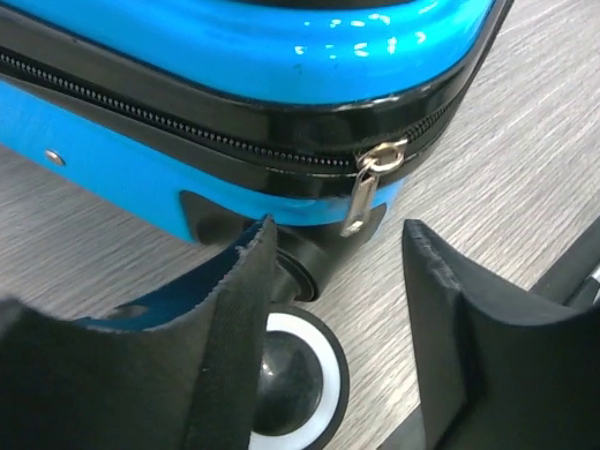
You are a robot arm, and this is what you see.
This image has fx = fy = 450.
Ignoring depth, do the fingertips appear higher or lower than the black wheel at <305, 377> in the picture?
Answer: Higher
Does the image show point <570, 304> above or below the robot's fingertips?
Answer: Below
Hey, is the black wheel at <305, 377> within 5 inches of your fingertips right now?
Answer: Yes
